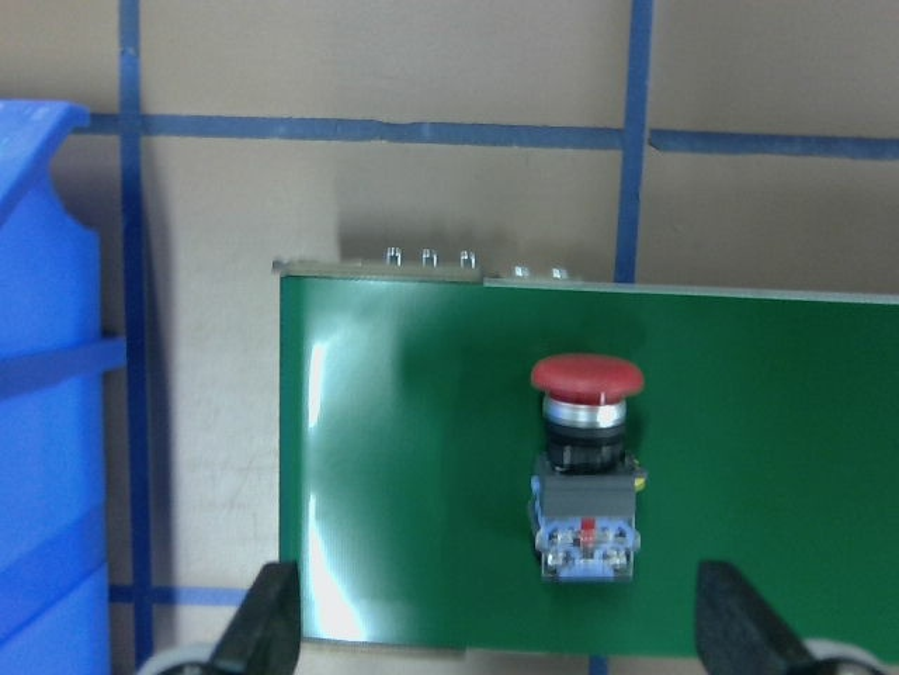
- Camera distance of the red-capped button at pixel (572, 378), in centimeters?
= 24.1
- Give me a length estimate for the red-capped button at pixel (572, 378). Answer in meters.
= 0.042
